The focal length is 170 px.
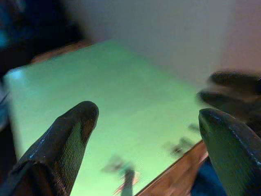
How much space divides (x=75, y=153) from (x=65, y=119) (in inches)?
0.63

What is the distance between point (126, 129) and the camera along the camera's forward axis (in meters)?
0.389

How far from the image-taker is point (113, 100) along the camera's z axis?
46.4 cm

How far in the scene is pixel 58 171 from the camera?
6.2 cm

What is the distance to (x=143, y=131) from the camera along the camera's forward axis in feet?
1.261

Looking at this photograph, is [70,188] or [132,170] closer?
[70,188]

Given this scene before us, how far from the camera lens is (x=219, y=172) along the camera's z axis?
7.8 cm

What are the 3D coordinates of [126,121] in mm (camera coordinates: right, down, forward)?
(-10, 58, 407)

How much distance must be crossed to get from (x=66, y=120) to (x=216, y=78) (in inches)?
7.22

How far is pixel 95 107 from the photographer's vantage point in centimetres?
10.3

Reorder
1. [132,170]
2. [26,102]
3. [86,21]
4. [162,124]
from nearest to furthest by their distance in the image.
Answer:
[132,170]
[162,124]
[26,102]
[86,21]

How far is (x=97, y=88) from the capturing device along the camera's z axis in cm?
50.7

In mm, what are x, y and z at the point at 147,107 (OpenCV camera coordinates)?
(44, 26, 436)

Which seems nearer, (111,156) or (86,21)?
(111,156)

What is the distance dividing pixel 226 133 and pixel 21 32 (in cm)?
111.7

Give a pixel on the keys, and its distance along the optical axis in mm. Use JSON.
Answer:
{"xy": [180, 146], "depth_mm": 353}

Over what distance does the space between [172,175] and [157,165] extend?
59 mm

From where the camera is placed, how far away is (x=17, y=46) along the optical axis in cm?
83.9
